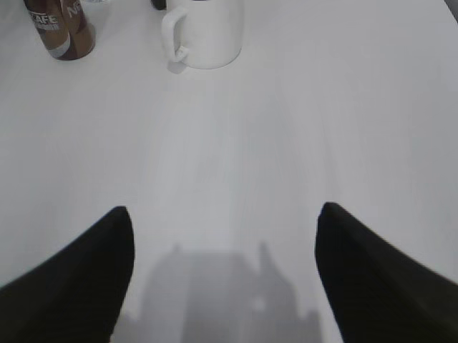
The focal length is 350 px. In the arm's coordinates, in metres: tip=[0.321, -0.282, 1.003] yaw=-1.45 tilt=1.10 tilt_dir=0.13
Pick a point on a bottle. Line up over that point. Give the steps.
Bottle: at (59, 19)
Going straight down, the gripper lands at: (231, 339)
Error right in the image ≈ -0.178 m
Error up in the image ≈ 0.308 m
Image right, in the arm's axes = (cos(yaw), sin(yaw)) = (cos(-1.45), sin(-1.45)) = (0.121, -0.993)
Image up, in the arm's axes = (-sin(yaw), cos(yaw)) = (0.993, 0.121)
Move = error right × image right + error up × image up = -0.178 × (0.121, -0.993) + 0.308 × (0.993, 0.121) = (0.284, 0.214) m
Goal = tip + move = (0.321, -0.282) + (0.284, 0.214) = (0.605, -0.068) m
Distance to move = √(0.284² + 0.214²) = 0.356 m
Already lined up (within 0.02 m)? 0.356 ≥ 0.02, so no
